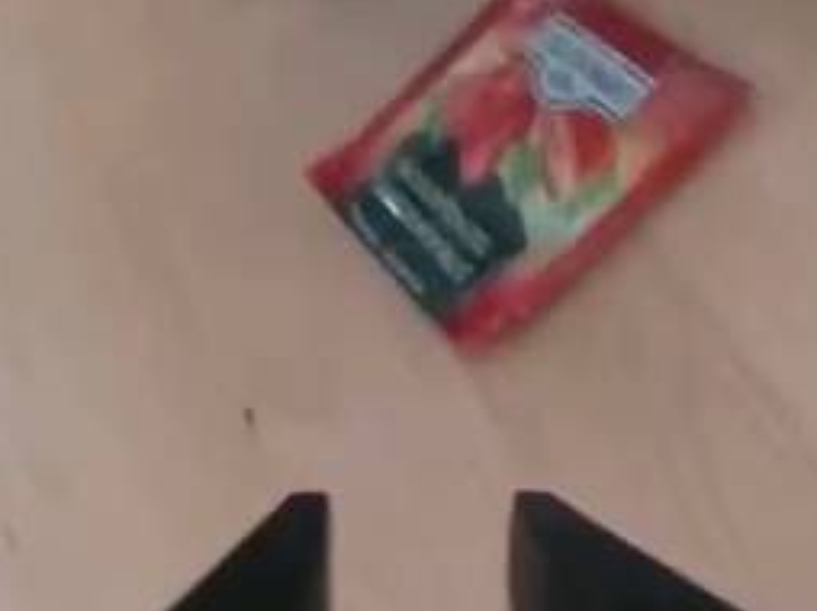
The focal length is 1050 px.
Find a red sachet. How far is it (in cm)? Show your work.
Location: (561, 114)
Edges: (392, 271), (655, 30)
Size in pixels = √((655 - 392)² + (271 - 30)²) = 357 px
Physical size ≈ 7.4 cm
Distance from the camera = focal length × physical size / size in pixels = 1050 × 7.4 / 357 = 21.8 cm
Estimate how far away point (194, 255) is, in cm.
25.6
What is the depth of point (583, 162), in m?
0.214
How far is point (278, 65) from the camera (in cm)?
26.4
